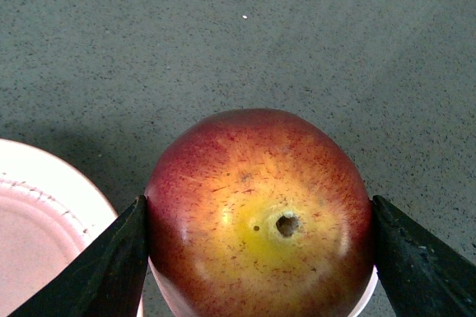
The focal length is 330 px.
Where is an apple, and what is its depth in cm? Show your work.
Pixel: (259, 218)
Edges: (148, 228), (370, 216)
Size in pixels = √((370 - 148)² + (228 - 216)²) = 222 px
Real size ≈ 6.1 cm
Depth = focal length × real size / size in pixels = 330 × 6.1 / 222 = 9.1 cm
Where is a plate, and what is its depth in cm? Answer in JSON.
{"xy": [12, 226], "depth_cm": 20.3}
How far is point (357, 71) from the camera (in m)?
0.335
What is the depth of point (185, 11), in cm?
33.6
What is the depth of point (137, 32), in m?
0.311
